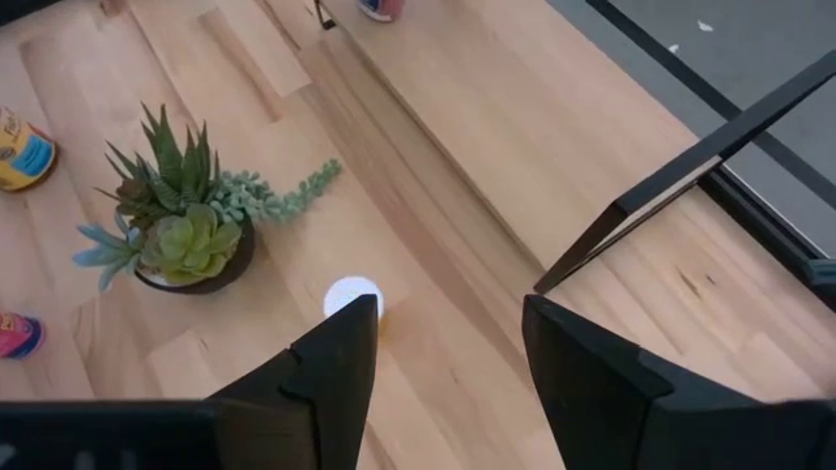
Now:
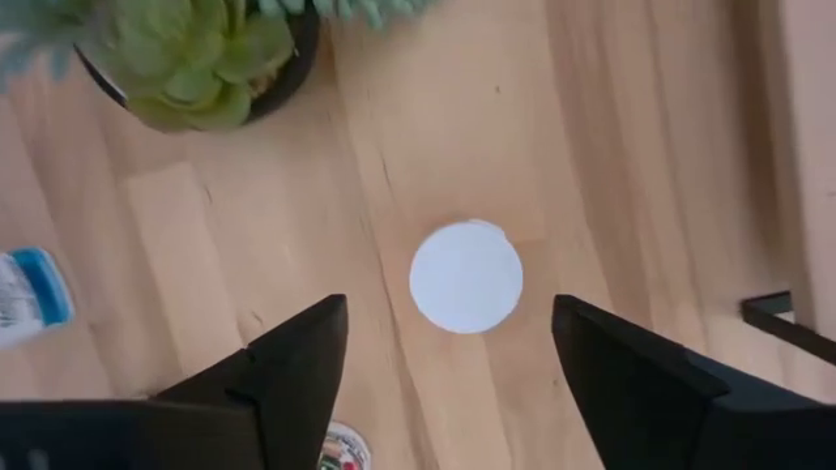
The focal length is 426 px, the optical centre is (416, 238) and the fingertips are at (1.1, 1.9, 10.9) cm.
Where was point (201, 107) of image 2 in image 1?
[201, 268]
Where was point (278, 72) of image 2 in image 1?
[236, 247]
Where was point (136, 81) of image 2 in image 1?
[169, 263]
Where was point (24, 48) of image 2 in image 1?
[113, 270]
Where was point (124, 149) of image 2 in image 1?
[146, 337]
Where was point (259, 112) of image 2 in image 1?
[231, 275]
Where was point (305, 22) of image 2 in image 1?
[245, 223]
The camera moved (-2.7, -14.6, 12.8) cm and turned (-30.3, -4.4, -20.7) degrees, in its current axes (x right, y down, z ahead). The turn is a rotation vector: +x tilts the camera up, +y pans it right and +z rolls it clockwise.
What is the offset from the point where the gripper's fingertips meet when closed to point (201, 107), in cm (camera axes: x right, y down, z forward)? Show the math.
In image 1: (201, 268)
Lens distortion: small
Corrected for the turn = (201, 268) rotated by (30.3, 4.4, 20.7) degrees = (258, -51)
Disparity in y = -51 - 107 = -158 px
Pixels from centre = -51 - 238 = -289 px
Depth = (focal length * move down - pixels from centre * move ahead) / disparity = (426 * (-14.6) - (-289) * 12.8) / (-158) = (-6219.6 - (-3699.2)) / (-158) = -2520.4 / (-158) = 16.0 cm
Right of the camera = (x - centre x) * depth / focal length = (201 - 416) * 16.0 / 426 = -8.1 cm
Down from the camera = (y - centre y) * depth / focal length = (107 - 238) * 16.0 / 426 = -4.9 cm
From the fingertips = (right, down, depth) - fingertips = (-8.1, -4.9, 16.0) - (1.1, 1.9, 10.9) = (-9.2, -6.8, 5.1) cm
Is that point where the fingertips would close? no
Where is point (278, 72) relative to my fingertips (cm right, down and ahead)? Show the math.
In image 1: (236, 247)
Lens distortion: small
Corrected for the turn = (236, 247) rotated by (30.3, 4.4, 20.7) degrees = (299, -64)
Disparity in y = -64 - 72 = -136 px
Pixels from centre = -64 - 238 = -302 px
Depth = (focal length * move down - pixels from centre * move ahead) / disparity = (426 * (-14.6) - (-302) * 12.8) / (-136) = (-6219.6 - (-3865.6)) / (-136) = -2354 / (-136) = 17.3 cm
Right of the camera = (x - centre x) * depth / focal length = (278 - 416) * 17.3 / 426 = -5.6 cm
Down from the camera = (y - centre y) * depth / focal length = (72 - 238) * 17.3 / 426 = -6.7 cm
From the fingertips = (right, down, depth) - fingertips = (-5.6, -6.7, 17.3) - (1.1, 1.9, 10.9) = (-6.7, -8.6, 6.4) cm
Is that point where the fingertips would close? no
